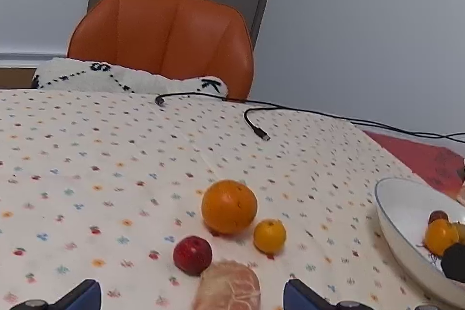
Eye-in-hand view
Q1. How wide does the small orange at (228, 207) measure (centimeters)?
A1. Around 4.2 cm.

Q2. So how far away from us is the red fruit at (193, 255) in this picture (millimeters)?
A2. Around 228 mm.

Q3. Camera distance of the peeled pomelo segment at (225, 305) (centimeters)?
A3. Around 18.6 cm.

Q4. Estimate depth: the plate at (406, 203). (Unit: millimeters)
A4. Around 364 mm.

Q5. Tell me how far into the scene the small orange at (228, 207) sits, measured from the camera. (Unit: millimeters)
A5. Around 260 mm.

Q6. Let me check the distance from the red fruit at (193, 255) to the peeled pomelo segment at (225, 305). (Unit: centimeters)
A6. Around 5.0 cm.

